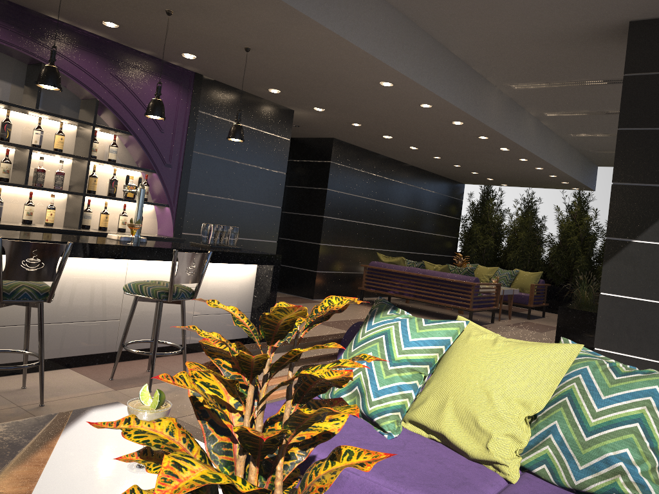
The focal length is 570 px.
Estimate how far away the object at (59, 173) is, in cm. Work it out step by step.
Endpoints: (62, 160), (57, 189)
Physical size ≈ 28.4 cm
Size in pixels = √((62 - 57)² + (189 - 160)²) = 29 px
Distance = focal length · physical size / size in pixels = 570 · 28.4 / 29 = 558.2 cm
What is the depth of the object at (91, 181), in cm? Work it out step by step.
Endpoints: (95, 164), (91, 194)
Physical size ≈ 29.2 cm
Size in pixels = √((95 - 91)² + (194 - 164)²) = 30 px
Distance = focal length · physical size / size in pixels = 570 · 29.2 / 30 = 554.8 cm
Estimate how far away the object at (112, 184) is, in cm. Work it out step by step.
Endpoints: (114, 168), (111, 197)
Physical size ≈ 29.8 cm
Size in pixels = √((114 - 111)² + (197 - 168)²) = 29 px
Distance = focal length · physical size / size in pixels = 570 · 29.8 / 29 = 585.7 cm
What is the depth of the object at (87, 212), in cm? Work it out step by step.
Endpoints: (89, 199), (85, 229)
Physical size ≈ 30.0 cm
Size in pixels = √((89 - 85)² + (229 - 199)²) = 30 px
Distance = focal length · physical size / size in pixels = 570 · 30.0 / 30 = 570.0 cm
